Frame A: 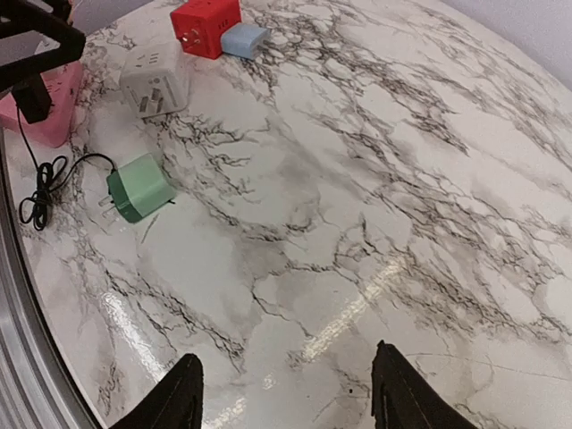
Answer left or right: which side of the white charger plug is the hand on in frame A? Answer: Right
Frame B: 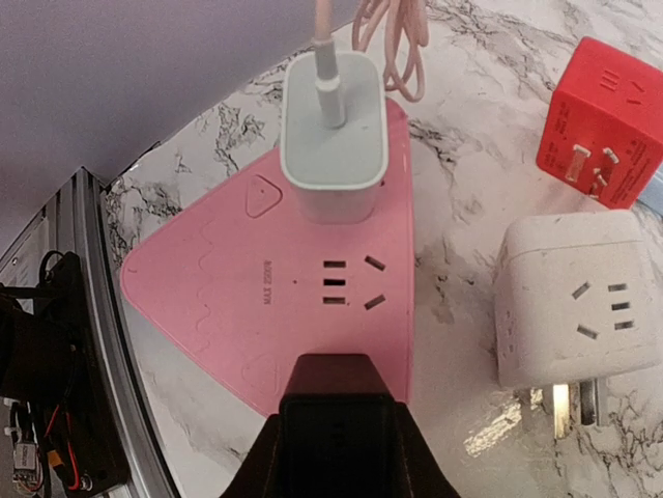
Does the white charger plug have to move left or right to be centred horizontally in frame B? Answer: Left
